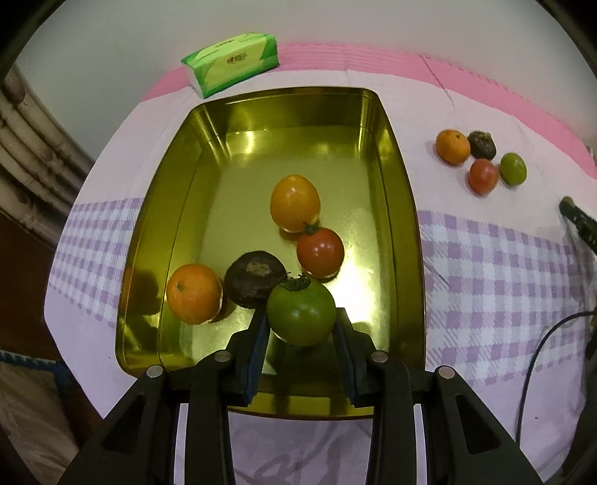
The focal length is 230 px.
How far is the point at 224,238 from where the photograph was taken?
171mm

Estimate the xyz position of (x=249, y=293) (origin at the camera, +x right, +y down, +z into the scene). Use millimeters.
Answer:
(-29, 23, 127)

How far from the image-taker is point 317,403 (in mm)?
107

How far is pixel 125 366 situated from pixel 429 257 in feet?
0.71

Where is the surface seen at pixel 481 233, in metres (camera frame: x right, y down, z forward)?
(0.155, -0.017, 0.152)

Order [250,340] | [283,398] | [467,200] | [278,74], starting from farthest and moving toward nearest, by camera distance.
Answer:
[278,74]
[467,200]
[283,398]
[250,340]

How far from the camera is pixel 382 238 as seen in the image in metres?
0.16

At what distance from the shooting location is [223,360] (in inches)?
2.85

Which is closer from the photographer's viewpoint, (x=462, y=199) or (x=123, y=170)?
(x=462, y=199)

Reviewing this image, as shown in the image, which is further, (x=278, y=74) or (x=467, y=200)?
(x=278, y=74)

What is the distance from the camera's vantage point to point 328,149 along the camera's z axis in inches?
7.56

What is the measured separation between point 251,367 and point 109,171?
34.8 centimetres

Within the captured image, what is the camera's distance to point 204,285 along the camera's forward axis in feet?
0.43

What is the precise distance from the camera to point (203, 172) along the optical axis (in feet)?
0.65

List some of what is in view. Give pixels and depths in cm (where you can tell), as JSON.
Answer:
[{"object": "green tissue box", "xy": [231, 63], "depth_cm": 23.3}, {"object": "gold tin tray", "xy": [395, 208], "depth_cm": 14.5}, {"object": "dark brown fruit", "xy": [255, 279], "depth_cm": 13.0}, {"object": "green tomato", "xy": [300, 316], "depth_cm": 9.9}, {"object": "yellow-orange fruit", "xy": [294, 203], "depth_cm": 13.8}, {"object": "black cable", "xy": [533, 360]}]

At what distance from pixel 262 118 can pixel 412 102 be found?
0.613ft

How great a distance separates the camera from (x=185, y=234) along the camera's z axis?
0.17 metres

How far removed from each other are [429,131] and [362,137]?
0.278 ft
